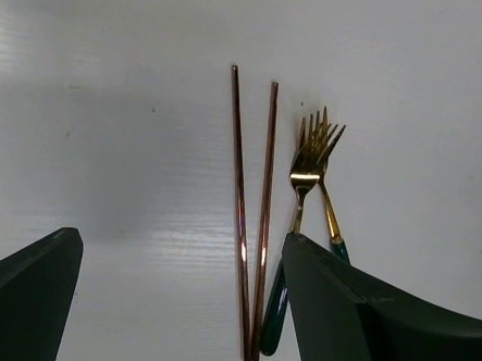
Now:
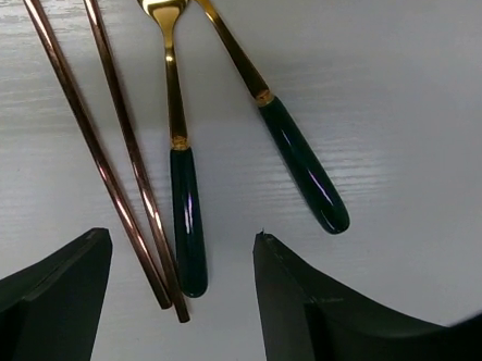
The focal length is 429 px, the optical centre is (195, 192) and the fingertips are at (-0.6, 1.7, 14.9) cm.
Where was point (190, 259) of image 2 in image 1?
[272, 329]
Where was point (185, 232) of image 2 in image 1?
[276, 312]
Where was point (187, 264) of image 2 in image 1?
[271, 333]
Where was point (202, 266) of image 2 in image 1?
[278, 336]
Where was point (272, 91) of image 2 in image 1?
[342, 237]
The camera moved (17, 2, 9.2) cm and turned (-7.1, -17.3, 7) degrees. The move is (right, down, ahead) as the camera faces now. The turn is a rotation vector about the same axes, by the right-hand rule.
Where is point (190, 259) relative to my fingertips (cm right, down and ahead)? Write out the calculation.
Match in image 1: (272, 329)
Lens distortion: small
Corrected for the turn = (272, 329) rotated by (7.1, 17.3, -7) degrees = (428, 265)
Disparity in x = 428 - 190 = 238 px
Pixels from centre = 428 - 195 = 233 px
Depth = (focal length · move right - pixels from centre · move ahead) / disparity = (429 · 17 - 233 · 9.2) / 238 = (7293 - 2143.6) / 238 = 5149.4 / 238 = 21.6 cm
Right of the camera = (x - centre x) · depth / focal length = (190 - 195) · 21.6 / 429 = -0.3 cm
Down from the camera = (y - centre y) · depth / focal length = (259 - 192) · 21.6 / 429 = 3.4 cm
Offset = (right, down, depth) - fingertips = (-0.3, 3.4, 21.6) - (-0.6, 1.7, 14.9) = (0.3, 1.7, 6.7) cm
Between the fingers? no
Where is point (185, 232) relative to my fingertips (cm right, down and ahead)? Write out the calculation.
Match in image 1: (276, 312)
Lens distortion: small
Corrected for the turn = (276, 312) rotated by (7.1, 17.3, -7) degrees = (431, 247)
Disparity in x = 431 - 185 = 246 px
Pixels from centre = 431 - 195 = 236 px
Depth = (focal length · move right - pixels from centre · move ahead) / disparity = (429 · 17 - 236 · 9.2) / 246 = (7293 - 2171.2) / 246 = 5121.8 / 246 = 20.8 cm
Right of the camera = (x - centre x) · depth / focal length = (185 - 195) · 20.8 / 429 = -0.5 cm
Down from the camera = (y - centre y) · depth / focal length = (232 - 192) · 20.8 / 429 = 1.9 cm
Offset = (right, down, depth) - fingertips = (-0.5, 1.9, 20.8) - (-0.6, 1.7, 14.9) = (0.1, 0.2, 5.9) cm
Between the fingers? no
